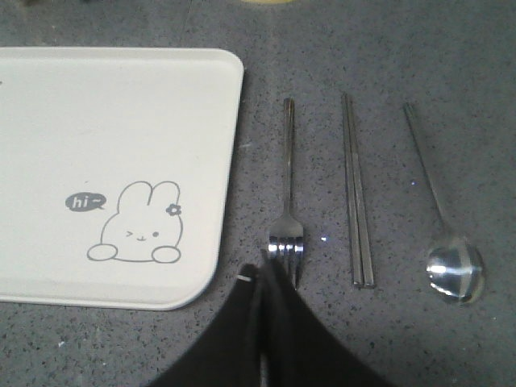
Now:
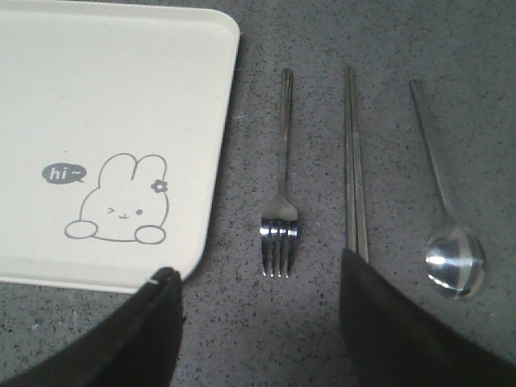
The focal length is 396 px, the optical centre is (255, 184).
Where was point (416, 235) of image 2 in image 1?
[417, 245]
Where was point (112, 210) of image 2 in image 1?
[130, 234]
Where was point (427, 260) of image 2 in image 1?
[428, 269]
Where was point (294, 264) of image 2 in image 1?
[302, 277]
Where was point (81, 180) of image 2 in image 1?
[101, 207]
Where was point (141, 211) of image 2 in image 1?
[157, 233]
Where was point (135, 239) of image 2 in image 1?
[152, 259]
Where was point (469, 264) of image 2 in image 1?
[469, 271]
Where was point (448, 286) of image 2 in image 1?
[450, 293]
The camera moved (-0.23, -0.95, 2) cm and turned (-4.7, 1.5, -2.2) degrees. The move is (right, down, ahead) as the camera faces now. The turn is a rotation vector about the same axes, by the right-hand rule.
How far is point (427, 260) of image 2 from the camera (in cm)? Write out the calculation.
Match in image 1: (428, 269)
Lens distortion: small
With the camera's turn undone = (428, 269) rotated by (4.7, -1.5, 2.2) degrees = (411, 241)
Disparity in y = 241 - 260 = -19 px
Pixels from centre = 241 - 184 = 57 px
Depth = (focal length * move down - pixels from centre * move ahead) / disparity = (396 * (-0.95) - 57 * 2) / (-19) = (-376.2 - 114) / (-19) = -490.2 / (-19) = 25.8 cm
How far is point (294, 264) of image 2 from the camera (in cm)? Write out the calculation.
Match in image 1: (302, 277)
Lens distortion: small
With the camera's turn undone = (302, 277) rotated by (4.7, -1.5, 2.2) degrees = (288, 245)
Disparity in y = 245 - 264 = -19 px
Pixels from centre = 245 - 184 = 61 px
Depth = (focal length * move down - pixels from centre * move ahead) / disparity = (396 * (-0.95) - 61 * 2) / (-19) = (-376.2 - 122) / (-19) = -498.2 / (-19) = 26.2 cm
